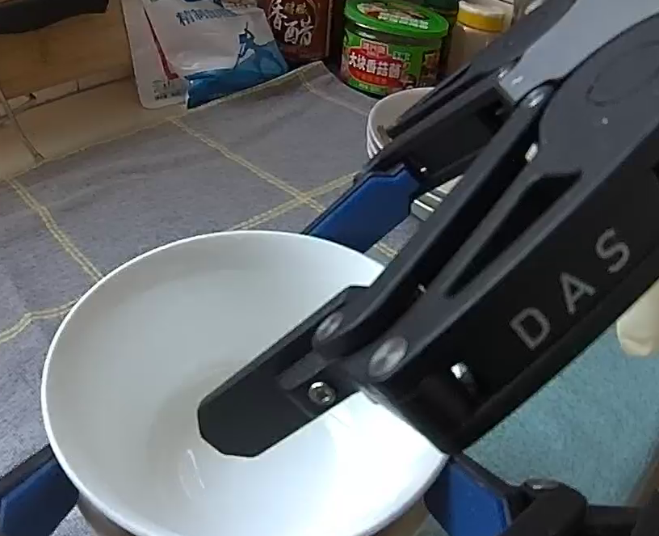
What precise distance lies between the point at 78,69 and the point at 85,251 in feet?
0.59

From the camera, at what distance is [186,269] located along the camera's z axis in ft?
0.60

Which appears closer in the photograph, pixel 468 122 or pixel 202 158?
pixel 468 122

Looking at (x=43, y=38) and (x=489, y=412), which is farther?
(x=43, y=38)

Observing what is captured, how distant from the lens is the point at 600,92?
0.306ft

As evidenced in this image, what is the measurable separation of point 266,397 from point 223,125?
15.54 inches

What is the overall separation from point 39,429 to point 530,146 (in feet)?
0.74

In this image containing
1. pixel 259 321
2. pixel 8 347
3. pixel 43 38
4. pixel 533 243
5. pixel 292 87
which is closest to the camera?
pixel 533 243

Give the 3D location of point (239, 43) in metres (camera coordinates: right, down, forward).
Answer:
(-0.077, -0.204, 0.513)

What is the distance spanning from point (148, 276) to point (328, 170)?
0.28 metres

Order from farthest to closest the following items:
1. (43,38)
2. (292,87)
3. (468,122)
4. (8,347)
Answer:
1. (292,87)
2. (43,38)
3. (8,347)
4. (468,122)

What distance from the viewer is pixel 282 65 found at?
21.45 inches

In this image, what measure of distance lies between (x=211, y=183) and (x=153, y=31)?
0.20 m

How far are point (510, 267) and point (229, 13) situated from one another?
1.700 ft

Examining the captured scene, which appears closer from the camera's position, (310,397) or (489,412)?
(489,412)

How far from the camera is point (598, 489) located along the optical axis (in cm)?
24.7

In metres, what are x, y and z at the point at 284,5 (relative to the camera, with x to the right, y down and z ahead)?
(-0.038, -0.256, 0.546)

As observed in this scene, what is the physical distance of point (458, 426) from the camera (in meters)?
0.08

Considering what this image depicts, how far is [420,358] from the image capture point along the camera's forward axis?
0.266 feet

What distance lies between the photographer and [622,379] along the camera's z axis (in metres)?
0.30

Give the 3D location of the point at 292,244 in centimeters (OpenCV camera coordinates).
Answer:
(-1.1, -0.7, 18.8)

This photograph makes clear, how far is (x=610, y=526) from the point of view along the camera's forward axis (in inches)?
3.49

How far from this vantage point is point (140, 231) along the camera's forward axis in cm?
35.7
